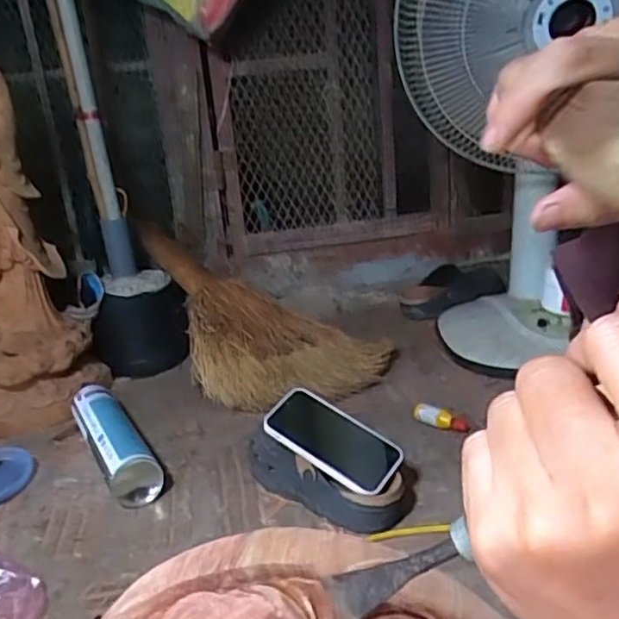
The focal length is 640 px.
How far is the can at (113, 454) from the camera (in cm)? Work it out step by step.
Edges: (88, 384), (148, 504)
True size across the view ≈ 18.0 cm
Size in the image = √((148 - 88)² + (504 - 384)²) = 134 px
Depth = focal length × true size / size in the image = 640 × 18.0 / 134 = 86.0 cm
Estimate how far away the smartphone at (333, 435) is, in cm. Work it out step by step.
Edges: (273, 406), (390, 480)
True size across the view ≈ 15.4 cm
Size in the image = √((390 - 273)² + (480 - 406)²) = 138 px
Depth = focal length × true size / size in the image = 640 × 15.4 / 138 = 71.4 cm
